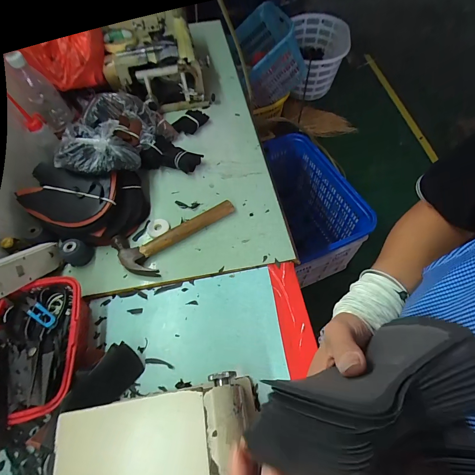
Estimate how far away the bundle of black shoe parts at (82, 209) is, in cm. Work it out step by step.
Edge pixels: (15, 195), (150, 208)
Actual span ≈ 30.0 cm
Span in pixels = √((150 − 15)² + (208 − 195)²) = 136 px
Focal length ≈ 280 px
Distance from the camera = focal length × actual span / span in pixels = 280 × 30.0 / 136 = 61.8 cm
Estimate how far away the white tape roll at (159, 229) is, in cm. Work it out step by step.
Edge pixels: (147, 232), (168, 222)
Actual span ≈ 5.3 cm
Span in pixels = √((168 − 147)² + (232 − 222)²) = 23 px
Distance from the camera = focal length × actual span / span in pixels = 280 × 5.3 / 23 = 64.5 cm
